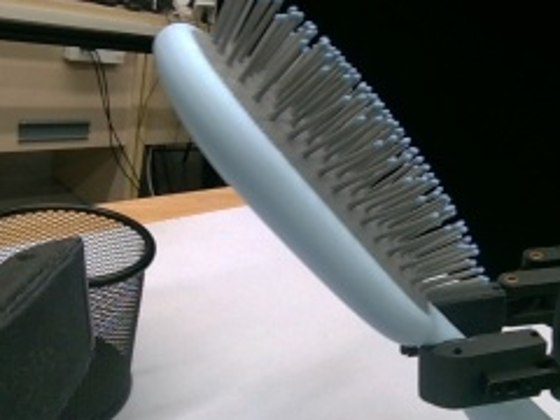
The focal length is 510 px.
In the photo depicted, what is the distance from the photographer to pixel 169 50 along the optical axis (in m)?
0.12

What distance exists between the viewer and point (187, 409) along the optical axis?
29.4cm

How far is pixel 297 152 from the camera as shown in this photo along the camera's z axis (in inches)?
4.76

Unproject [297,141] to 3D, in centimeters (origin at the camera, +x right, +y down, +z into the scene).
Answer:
(0.4, -1.6, 12.3)

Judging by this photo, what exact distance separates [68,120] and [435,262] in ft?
5.08

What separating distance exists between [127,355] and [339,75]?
205mm

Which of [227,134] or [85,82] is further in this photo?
[85,82]

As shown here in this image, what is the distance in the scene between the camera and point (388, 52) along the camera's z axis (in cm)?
138.8

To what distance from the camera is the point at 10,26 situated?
1007 mm

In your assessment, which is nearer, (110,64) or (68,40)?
(68,40)

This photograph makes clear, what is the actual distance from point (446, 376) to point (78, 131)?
1.57 meters

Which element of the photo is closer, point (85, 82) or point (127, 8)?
point (85, 82)

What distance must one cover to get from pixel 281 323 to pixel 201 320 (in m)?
0.06

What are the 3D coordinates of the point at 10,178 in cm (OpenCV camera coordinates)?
(-107.5, -12.5, 199.1)

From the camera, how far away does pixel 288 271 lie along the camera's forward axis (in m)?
0.48

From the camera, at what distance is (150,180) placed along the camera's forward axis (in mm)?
1813

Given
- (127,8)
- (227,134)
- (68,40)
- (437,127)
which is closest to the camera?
(227,134)

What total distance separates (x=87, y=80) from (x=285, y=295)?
4.221 ft

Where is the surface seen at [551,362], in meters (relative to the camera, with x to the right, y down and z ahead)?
(0.090, 0.051, 0.168)

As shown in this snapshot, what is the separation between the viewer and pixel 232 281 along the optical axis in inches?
17.44

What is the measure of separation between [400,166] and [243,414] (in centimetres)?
21.6

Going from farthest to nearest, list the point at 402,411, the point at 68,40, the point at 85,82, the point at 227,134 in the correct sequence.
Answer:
1. the point at 85,82
2. the point at 68,40
3. the point at 402,411
4. the point at 227,134

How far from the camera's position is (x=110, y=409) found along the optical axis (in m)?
0.27
